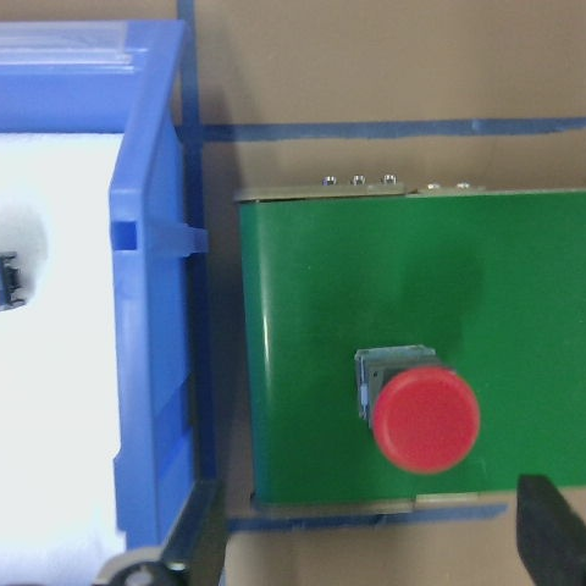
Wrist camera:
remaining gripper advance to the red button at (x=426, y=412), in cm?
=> Roughly 4.6 centimetres.
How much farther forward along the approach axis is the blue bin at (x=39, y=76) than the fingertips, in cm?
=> Roughly 11.5 centimetres.
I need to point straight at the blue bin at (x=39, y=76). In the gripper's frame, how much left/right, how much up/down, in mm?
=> Left 143 millimetres / up 146 millimetres.
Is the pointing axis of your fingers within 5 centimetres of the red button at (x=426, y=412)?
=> Yes.
